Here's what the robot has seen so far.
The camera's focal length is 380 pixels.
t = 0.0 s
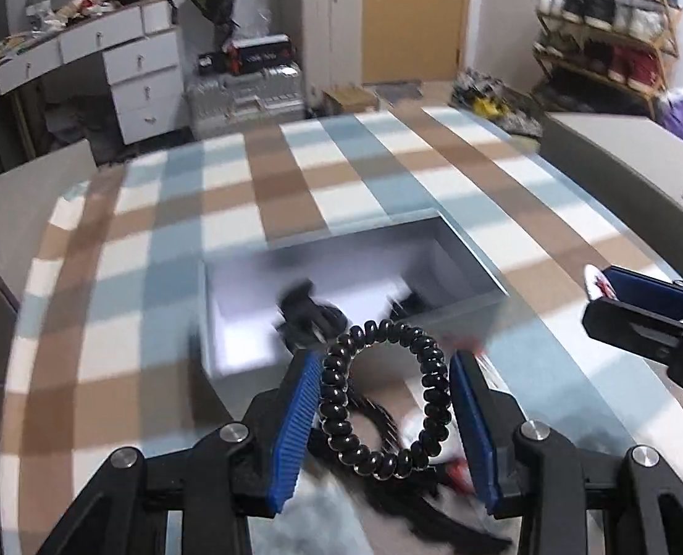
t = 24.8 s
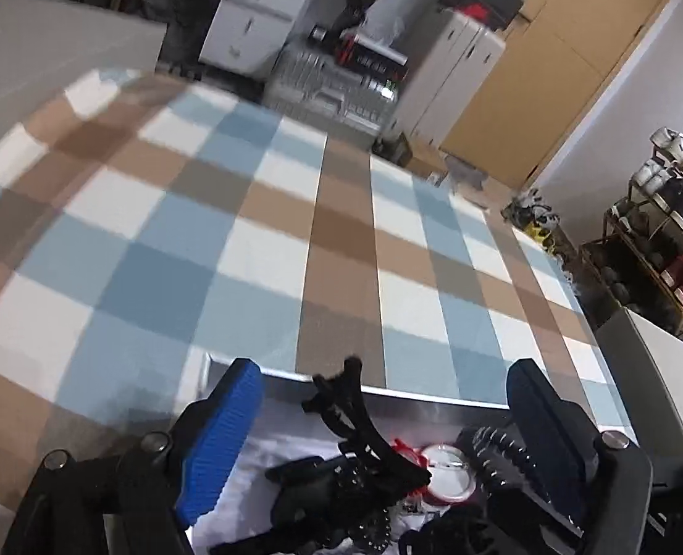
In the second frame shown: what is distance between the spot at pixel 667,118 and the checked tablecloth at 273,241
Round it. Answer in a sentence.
That's roughly 2.21 m.
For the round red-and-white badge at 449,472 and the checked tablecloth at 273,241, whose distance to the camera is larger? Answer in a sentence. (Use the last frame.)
The checked tablecloth is further.
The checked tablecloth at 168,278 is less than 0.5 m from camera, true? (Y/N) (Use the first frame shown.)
Y.
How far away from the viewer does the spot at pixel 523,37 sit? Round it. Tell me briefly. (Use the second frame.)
1.62 m.
